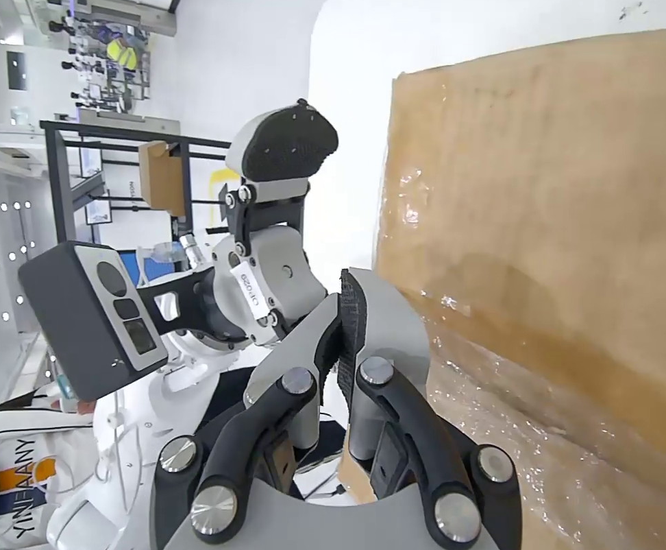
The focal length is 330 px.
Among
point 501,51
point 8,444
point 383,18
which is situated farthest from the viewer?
point 8,444

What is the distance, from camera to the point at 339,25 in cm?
41.9

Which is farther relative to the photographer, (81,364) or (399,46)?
(399,46)

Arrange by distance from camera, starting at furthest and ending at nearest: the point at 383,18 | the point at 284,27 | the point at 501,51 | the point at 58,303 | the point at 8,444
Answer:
the point at 284,27 → the point at 8,444 → the point at 383,18 → the point at 501,51 → the point at 58,303

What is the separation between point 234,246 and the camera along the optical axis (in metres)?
0.20

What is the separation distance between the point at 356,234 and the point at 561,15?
0.29 meters

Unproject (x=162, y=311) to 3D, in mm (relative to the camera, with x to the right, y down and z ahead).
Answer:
(-116, 25, 224)

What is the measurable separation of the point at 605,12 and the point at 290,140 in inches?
9.15

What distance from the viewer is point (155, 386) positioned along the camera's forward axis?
291mm

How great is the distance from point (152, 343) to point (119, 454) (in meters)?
0.22

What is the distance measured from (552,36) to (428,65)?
120mm

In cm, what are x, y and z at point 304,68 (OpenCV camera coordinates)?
(-15.3, -102.8, 165.0)

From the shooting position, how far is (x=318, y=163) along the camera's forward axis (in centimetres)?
19.0

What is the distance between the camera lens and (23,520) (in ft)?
2.06

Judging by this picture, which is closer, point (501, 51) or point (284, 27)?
point (501, 51)

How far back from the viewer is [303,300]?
0.662ft

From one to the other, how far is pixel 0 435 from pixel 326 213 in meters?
0.84

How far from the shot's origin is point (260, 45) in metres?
2.00

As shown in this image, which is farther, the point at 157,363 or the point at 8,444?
the point at 8,444

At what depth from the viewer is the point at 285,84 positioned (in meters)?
1.81

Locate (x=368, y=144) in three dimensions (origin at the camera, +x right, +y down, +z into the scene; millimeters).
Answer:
(41, -159, 402)

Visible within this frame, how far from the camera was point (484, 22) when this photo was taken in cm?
26.5

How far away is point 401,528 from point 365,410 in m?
0.03
